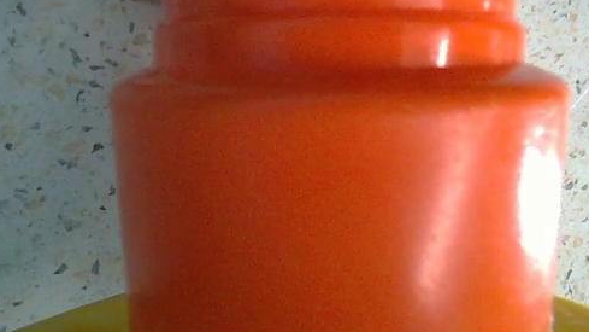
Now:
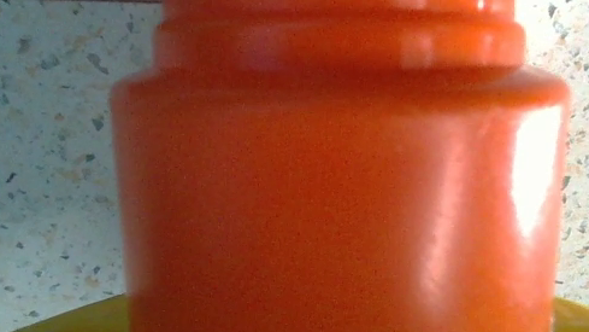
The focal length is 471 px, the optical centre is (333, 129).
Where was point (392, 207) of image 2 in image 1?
moved
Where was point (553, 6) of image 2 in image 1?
hidden
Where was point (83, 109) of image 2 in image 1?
out of view
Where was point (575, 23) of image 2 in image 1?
hidden
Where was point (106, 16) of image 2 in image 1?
out of view
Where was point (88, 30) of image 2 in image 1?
out of view
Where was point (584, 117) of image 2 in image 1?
hidden
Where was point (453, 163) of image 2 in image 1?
moved
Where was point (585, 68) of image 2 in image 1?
hidden
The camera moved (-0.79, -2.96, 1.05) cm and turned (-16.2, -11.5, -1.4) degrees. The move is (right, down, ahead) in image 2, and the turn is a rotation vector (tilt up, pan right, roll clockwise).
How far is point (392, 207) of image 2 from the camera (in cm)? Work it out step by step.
In image 1: it moved, so can't triangulate
Estimated depth ≈ 4.6 cm
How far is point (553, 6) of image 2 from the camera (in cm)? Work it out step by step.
In image 1: hidden, so can't triangulate
Estimated depth ≈ 10.5 cm
